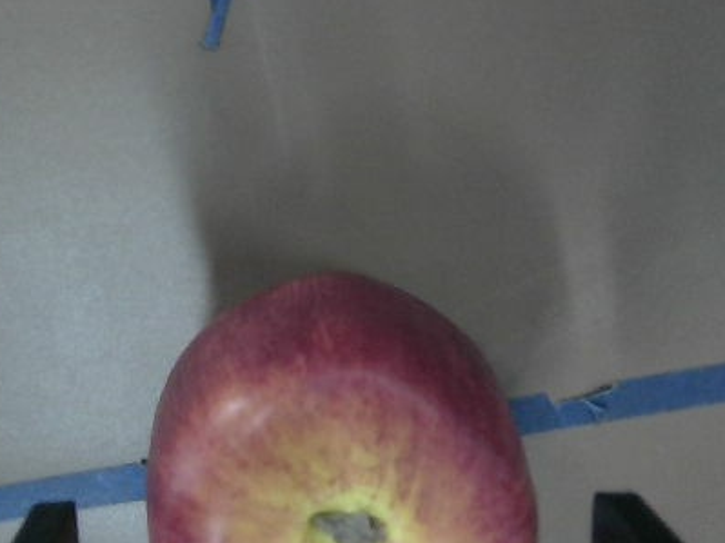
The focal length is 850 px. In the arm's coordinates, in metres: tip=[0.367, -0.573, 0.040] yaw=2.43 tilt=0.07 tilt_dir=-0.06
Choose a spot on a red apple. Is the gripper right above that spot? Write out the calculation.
Red apple: pixel (342, 493)
Where the gripper would land: (329, 516)
Gap right in the picture ≈ 0.002 m
Gap up in the picture ≈ 0.014 m
Picture right, in the arm's axes = (cos(yaw), sin(yaw)) = (cos(2.43), sin(2.43)) = (-0.757, 0.653)
Picture up, in the arm's axes = (-sin(yaw), cos(yaw)) = (-0.653, -0.757)
Move = gap right × picture right + gap up × picture up = 0.002 × (-0.757, 0.653) + 0.014 × (-0.653, -0.757) = (-0.011, -0.009) m
New position = tip + move = (0.367, -0.573) + (-0.011, -0.009) = (0.356, -0.582) m
Length of the move = √((-0.011)² + (-0.009)²) = 0.014 m
Lined up (within 0.02 m)? 0.014 < 0.02, so yes
